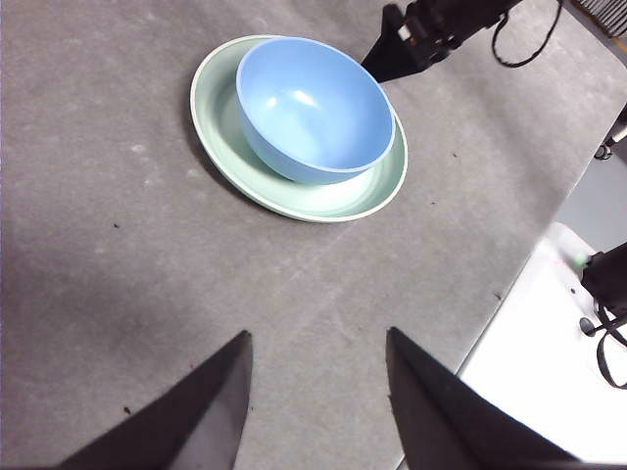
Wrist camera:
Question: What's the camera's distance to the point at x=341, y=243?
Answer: Roughly 378 mm

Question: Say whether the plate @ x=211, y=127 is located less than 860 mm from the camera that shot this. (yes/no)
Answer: Yes

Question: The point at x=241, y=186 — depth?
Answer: Roughly 338 mm

